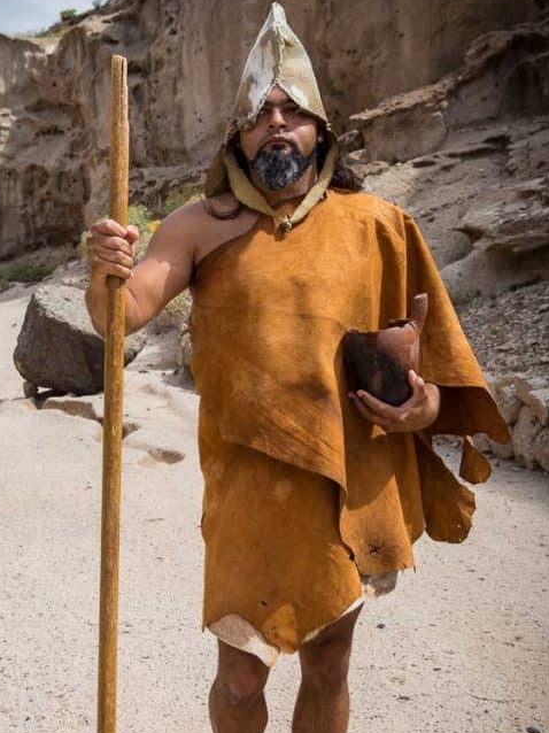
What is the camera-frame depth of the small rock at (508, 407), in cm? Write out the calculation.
Edge pixels: (498, 384), (514, 424)
Real size across the line of sight ≈ 26.8 cm
Size in the image = sqrt((514 - 498)^2 + (424 - 384)^2) = 43 px
Focal length ≈ 810 px
Depth = focal length * real size / size in the image = 810 * 26.8 / 43 = 504.8 cm
